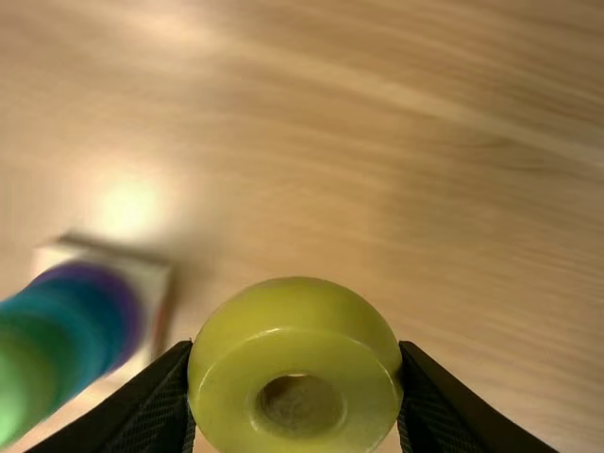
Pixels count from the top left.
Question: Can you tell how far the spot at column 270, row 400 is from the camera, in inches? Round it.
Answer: Maybe 3 in.

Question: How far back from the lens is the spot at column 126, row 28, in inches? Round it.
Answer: 9 in.

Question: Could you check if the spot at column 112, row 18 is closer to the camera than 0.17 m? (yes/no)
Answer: no

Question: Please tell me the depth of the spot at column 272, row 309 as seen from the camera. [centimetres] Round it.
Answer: Roughly 7 cm.

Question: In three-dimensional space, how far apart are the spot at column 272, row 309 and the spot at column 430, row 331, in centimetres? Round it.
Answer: Roughly 23 cm in a straight line.

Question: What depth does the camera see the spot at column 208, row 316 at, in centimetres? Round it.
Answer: About 27 cm from the camera.

